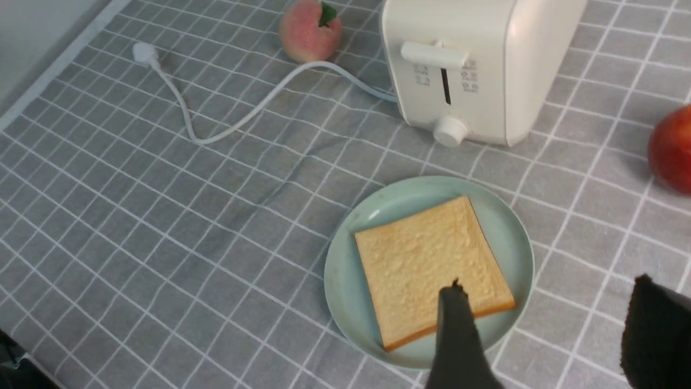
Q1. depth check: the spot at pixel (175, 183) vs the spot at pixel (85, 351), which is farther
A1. the spot at pixel (175, 183)

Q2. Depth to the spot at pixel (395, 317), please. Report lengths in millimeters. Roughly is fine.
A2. 402 mm

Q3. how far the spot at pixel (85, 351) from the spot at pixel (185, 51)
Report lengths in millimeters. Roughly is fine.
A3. 452 mm

